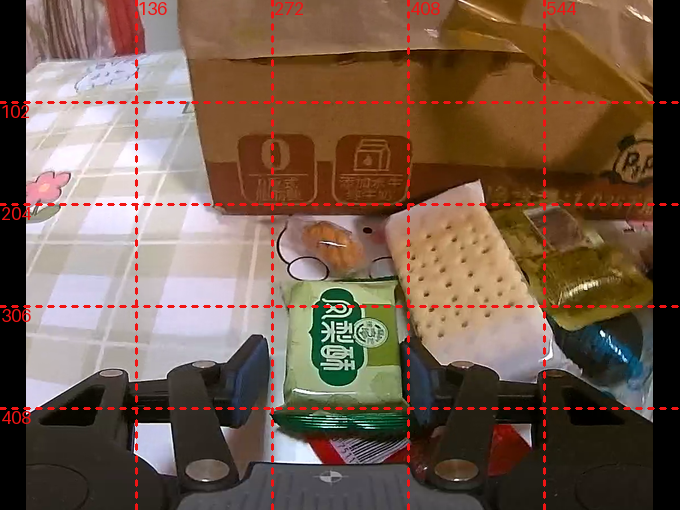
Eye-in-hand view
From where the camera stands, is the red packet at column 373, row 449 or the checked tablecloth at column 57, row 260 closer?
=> The red packet
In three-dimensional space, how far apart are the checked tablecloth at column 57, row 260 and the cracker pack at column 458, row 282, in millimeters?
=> Around 203mm
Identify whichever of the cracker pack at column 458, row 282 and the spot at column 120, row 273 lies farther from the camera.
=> The spot at column 120, row 273
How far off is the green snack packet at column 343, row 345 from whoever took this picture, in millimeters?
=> Around 144mm
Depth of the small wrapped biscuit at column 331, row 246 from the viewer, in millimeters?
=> Around 200mm
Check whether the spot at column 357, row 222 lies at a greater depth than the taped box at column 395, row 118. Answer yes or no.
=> Yes
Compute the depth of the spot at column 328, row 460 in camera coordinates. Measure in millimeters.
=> Around 133mm
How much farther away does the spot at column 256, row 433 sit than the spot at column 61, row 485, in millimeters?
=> Around 97mm
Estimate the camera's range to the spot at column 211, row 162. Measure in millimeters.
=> Around 190mm
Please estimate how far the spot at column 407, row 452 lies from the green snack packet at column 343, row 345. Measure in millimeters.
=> Around 44mm
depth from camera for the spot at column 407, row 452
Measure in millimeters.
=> Around 133mm
